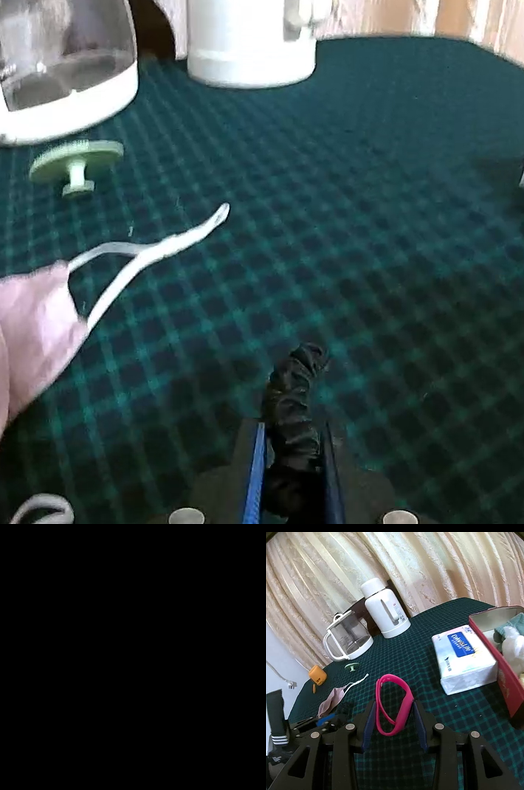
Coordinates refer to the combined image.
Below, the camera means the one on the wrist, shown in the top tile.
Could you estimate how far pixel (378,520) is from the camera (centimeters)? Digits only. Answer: 7.2
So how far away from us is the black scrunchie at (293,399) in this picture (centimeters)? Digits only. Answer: 11.9
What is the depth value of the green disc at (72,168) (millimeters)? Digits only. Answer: 258
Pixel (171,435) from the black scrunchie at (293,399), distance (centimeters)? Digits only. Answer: 6.1
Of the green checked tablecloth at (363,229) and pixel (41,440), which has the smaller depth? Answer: pixel (41,440)
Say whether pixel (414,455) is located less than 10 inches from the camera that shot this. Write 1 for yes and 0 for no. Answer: 1
